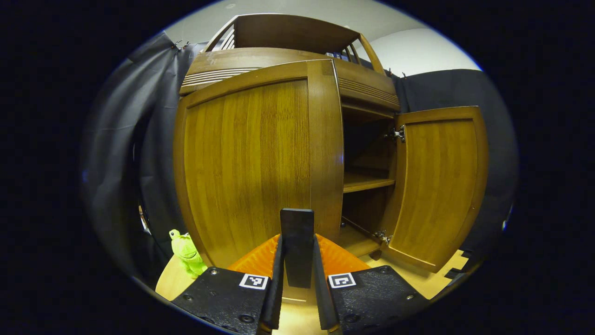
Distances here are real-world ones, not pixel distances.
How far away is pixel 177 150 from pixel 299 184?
0.683ft

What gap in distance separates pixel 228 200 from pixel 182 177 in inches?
4.39

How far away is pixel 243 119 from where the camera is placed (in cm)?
15.6

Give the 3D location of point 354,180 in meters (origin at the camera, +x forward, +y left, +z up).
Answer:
(0.383, -0.160, -0.031)

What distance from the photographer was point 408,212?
0.309 meters

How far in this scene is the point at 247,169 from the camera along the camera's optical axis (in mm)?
157

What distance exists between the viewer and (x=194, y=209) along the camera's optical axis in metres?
0.193

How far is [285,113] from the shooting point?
15.3cm

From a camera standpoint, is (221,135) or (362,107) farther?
(362,107)

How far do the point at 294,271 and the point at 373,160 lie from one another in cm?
45.1

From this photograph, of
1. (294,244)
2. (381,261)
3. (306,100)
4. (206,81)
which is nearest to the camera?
(294,244)

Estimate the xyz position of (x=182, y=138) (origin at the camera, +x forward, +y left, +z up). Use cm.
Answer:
(18.2, 18.3, 5.8)

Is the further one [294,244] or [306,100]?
[306,100]

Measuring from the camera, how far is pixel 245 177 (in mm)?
157

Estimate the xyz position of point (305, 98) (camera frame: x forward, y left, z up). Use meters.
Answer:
(0.148, -0.010, 0.090)

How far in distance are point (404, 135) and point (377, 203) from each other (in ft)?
0.868

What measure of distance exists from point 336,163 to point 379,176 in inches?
14.03

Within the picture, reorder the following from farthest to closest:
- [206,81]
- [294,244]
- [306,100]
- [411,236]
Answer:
[411,236] → [206,81] → [306,100] → [294,244]

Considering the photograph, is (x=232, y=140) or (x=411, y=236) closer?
(x=232, y=140)

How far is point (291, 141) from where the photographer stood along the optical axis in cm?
15.4

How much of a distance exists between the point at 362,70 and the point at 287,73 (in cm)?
28.8

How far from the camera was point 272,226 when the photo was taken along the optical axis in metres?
0.159

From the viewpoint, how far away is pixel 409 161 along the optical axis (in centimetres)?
30.9
